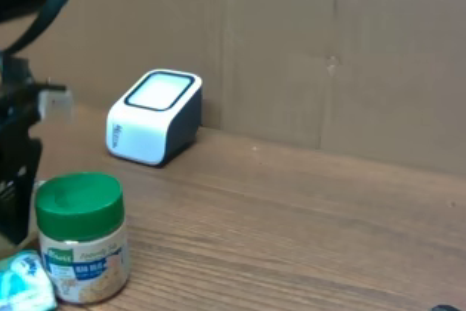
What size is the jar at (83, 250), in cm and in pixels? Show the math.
Physical size ≈ 10.1 cm
Endpoints: (75, 173), (90, 303)
Apparent size = √((90 − 75)² + (303 − 173)²) = 131 px
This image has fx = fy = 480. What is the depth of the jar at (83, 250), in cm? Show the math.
Distance from the camera = focal length × physical size ÷ apparent size = 480 × 10.1 ÷ 131 = 37.0 cm
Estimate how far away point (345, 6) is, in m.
0.573
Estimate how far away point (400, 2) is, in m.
0.543
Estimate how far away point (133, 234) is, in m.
0.462
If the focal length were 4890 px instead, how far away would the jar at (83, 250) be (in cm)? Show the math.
Distance from the camera = focal length × physical size ÷ apparent size = 4890 × 10.1 ÷ 131 = 377.0 cm
